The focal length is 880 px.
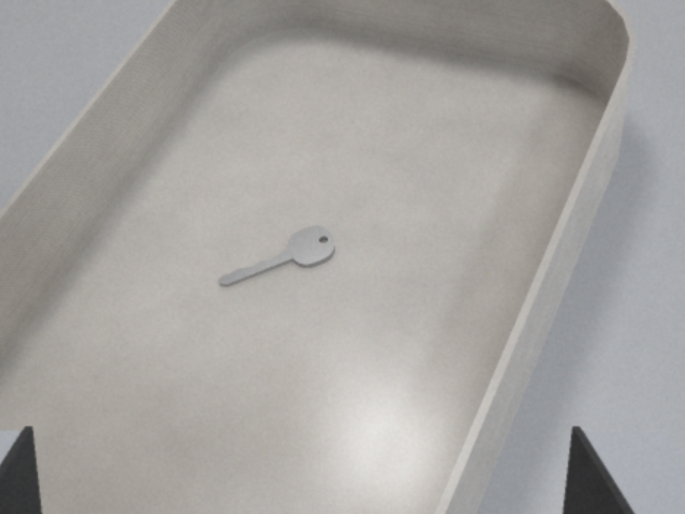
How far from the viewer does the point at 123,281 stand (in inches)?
15.59

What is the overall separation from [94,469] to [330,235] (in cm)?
14.0

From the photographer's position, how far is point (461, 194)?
39.7 cm

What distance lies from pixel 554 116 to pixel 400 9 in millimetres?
95

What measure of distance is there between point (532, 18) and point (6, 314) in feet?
0.889

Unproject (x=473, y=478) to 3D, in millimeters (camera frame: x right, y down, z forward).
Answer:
(43, 72, 286)

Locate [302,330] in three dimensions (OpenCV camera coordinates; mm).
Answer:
(-17, 31, 367)

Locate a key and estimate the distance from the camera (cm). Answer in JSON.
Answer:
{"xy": [297, 251], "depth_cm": 38.8}

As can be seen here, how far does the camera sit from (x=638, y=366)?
338mm

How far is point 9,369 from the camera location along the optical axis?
0.377 meters

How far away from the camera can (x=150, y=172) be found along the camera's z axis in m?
0.435

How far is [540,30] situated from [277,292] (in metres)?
0.174

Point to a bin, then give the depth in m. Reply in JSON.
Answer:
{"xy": [290, 368], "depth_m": 0.357}

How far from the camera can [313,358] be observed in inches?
14.09

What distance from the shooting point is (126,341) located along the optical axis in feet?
1.235

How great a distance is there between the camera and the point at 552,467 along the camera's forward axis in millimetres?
320
